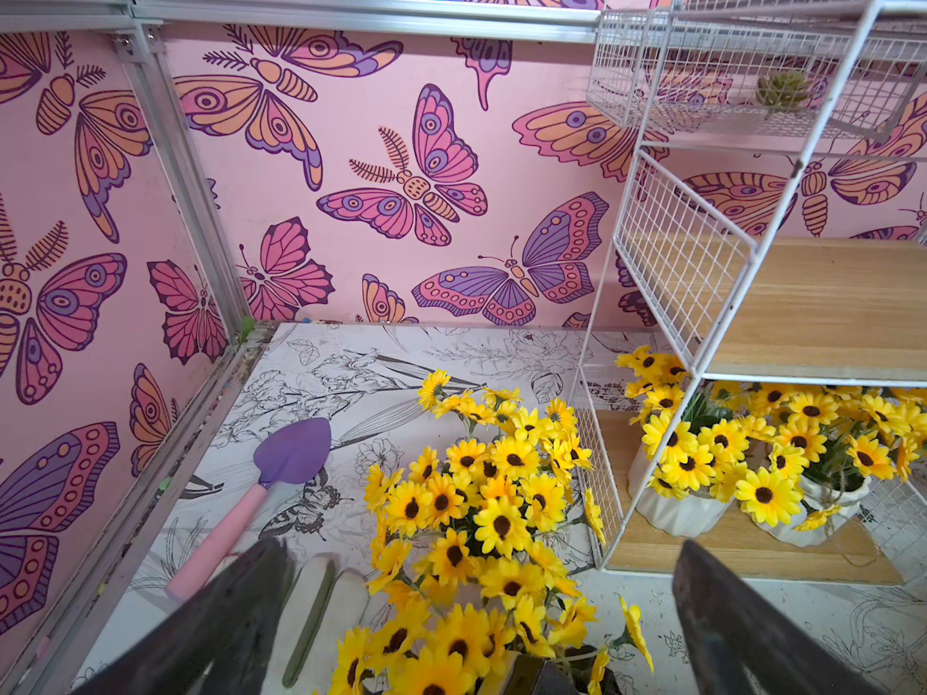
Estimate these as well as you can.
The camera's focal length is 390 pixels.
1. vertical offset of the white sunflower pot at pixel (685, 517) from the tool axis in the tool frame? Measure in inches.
9.0 in down
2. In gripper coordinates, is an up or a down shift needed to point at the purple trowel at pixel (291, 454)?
down
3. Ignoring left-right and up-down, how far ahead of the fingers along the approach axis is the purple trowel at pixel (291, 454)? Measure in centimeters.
approximately 28.5 cm
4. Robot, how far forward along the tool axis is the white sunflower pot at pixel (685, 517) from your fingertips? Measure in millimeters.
approximately 204 mm
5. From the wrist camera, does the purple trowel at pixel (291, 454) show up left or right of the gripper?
left
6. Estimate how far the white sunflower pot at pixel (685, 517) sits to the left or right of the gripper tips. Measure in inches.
7.9 in to the right
